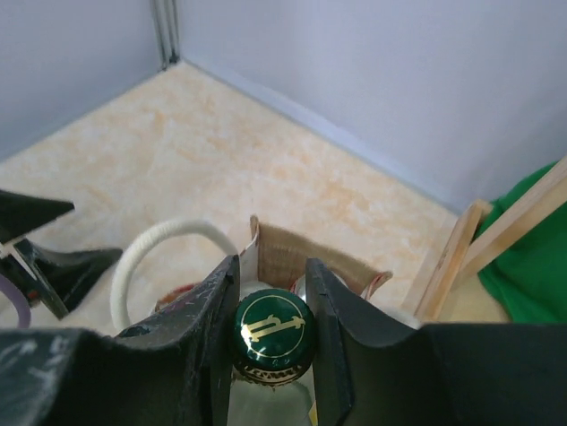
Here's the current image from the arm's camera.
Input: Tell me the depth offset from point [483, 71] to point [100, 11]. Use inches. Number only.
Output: 5.5
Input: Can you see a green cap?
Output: yes
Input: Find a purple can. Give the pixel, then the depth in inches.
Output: can't see any purple can
